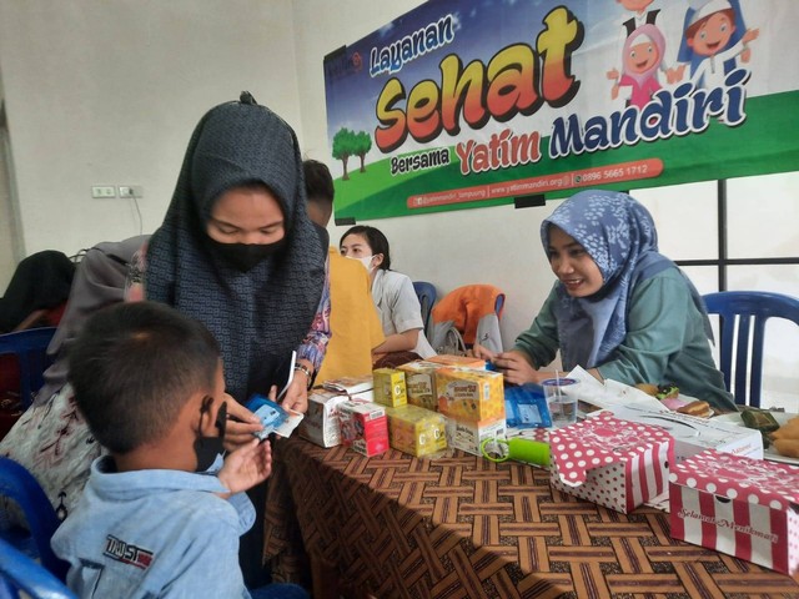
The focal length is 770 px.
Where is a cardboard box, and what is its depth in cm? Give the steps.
Pixel: (697, 432)
Edges: (612, 411), (762, 448)
Apparent span = √((762 - 612)² + (448 - 411)²) = 154 px
True span ≈ 27.9 cm
Depth = focal length · true span / apparent span = 770 · 27.9 / 154 = 139.5 cm
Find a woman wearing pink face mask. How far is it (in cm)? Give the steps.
Pixel: (388, 293)
Edges: (357, 225), (422, 357)
Apparent span = √((422 - 357)² + (357 - 225)²) = 147 px
True span ≈ 66.1 cm
Depth = focal length · true span / apparent span = 770 · 66.1 / 147 = 346.2 cm
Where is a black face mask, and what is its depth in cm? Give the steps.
Pixel: (245, 252)
Edges: (215, 252), (281, 248)
Apparent span = √((281 - 215)² + (252 - 248)²) = 66 px
True span ≈ 14.0 cm
Depth = focal length · true span / apparent span = 770 · 14.0 / 66 = 163.3 cm
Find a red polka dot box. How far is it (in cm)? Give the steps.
Pixel: (738, 507)
Edges: (669, 476), (798, 535)
Apparent span = √((798 - 669)² + (535 - 476)²) = 142 px
True span ≈ 21.2 cm
Depth = focal length · true span / apparent span = 770 · 21.2 / 142 = 115.0 cm
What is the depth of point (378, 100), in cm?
417.3
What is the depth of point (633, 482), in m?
1.273
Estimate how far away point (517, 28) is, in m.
3.190
